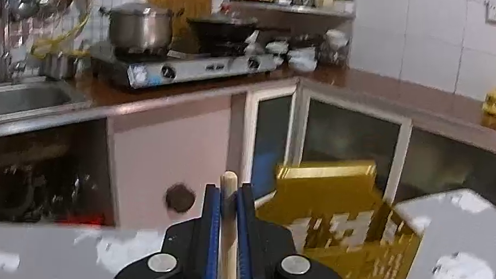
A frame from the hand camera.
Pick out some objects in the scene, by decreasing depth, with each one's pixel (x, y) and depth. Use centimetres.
- stainless steel pot: [59, 66]; 127.2 cm
- gas stove: [130, 70]; 109.0 cm

